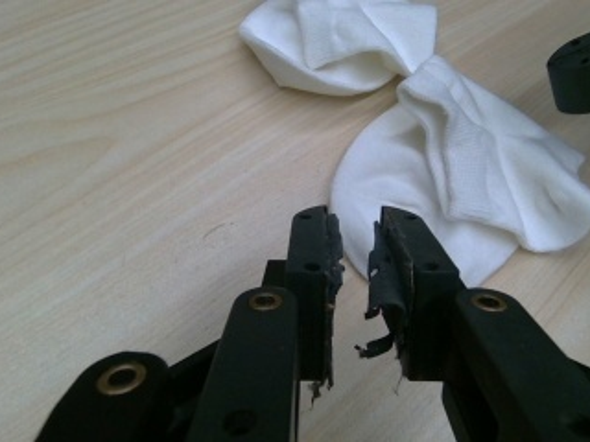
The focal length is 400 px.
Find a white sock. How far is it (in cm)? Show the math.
Location: (332, 46)
Opposite edges: (251, 47), (432, 47)
Apparent span = 432 - 251 = 181 px
True span ~ 8.8 cm
Depth = focal length * true span / apparent span = 400 * 8.8 / 181 = 19.4 cm
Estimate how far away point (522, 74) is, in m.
0.220
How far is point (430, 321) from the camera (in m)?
0.071
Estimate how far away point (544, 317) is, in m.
0.148
